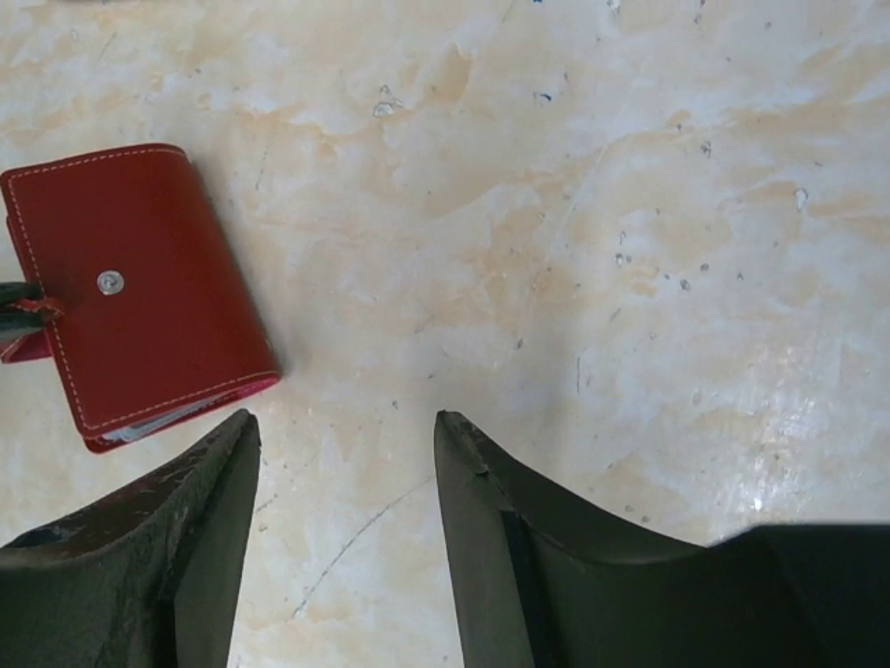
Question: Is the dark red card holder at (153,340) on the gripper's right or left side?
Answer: left

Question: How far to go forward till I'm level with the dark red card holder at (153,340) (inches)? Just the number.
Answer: 2.3

